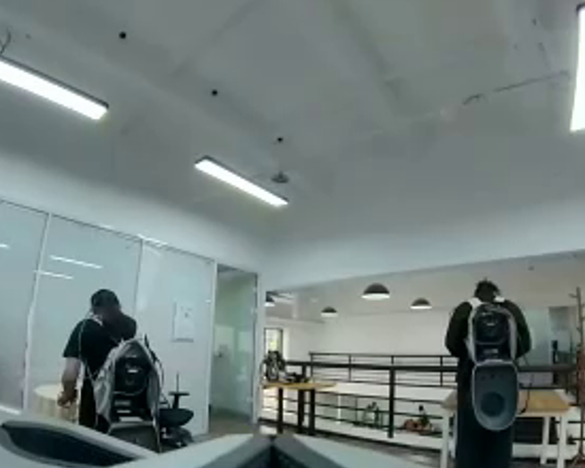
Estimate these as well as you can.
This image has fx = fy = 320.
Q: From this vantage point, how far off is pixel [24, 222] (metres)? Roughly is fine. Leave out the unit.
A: 2.5
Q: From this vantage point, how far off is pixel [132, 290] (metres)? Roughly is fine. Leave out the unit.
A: 3.2
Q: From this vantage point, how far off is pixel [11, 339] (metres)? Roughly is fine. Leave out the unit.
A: 2.2
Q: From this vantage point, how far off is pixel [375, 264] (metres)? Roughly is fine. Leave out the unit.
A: 4.1
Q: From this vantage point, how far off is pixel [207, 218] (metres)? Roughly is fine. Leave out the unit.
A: 4.3
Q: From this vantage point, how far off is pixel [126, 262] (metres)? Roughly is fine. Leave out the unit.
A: 3.3
